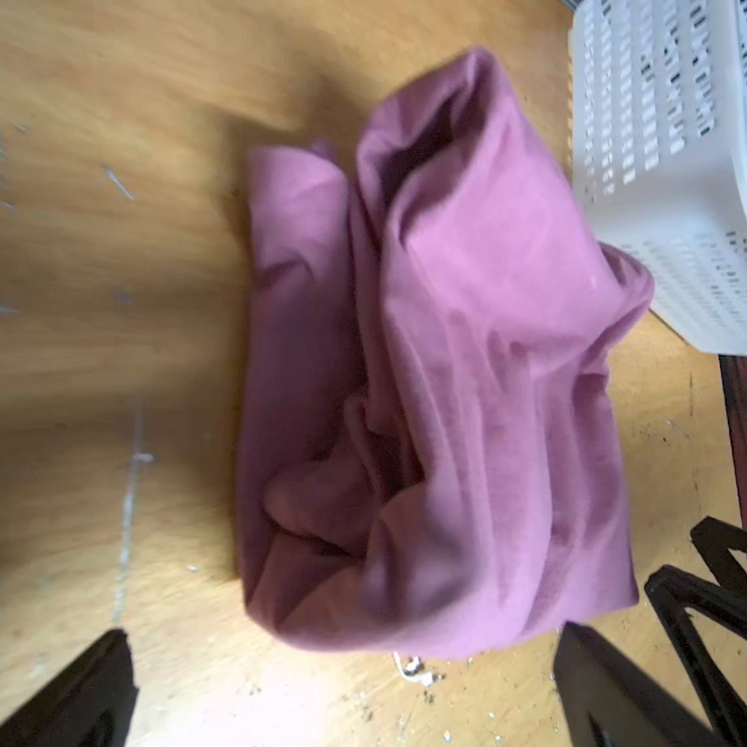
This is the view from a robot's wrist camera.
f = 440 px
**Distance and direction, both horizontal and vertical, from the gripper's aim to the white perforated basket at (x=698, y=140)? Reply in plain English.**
The offset is 195mm right and 96mm up.

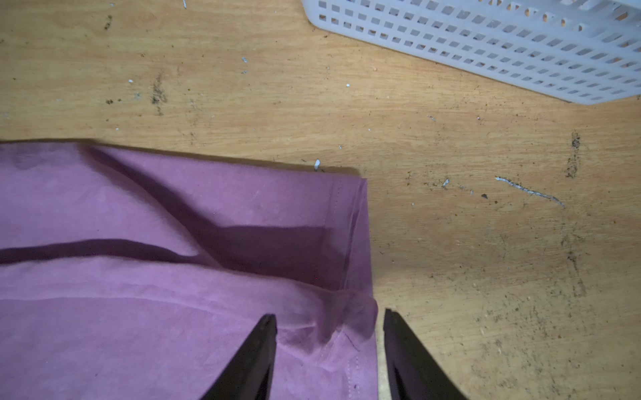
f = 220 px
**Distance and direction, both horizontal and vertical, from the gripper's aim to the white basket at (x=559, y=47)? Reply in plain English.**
The offset is 158mm right and 106mm up.

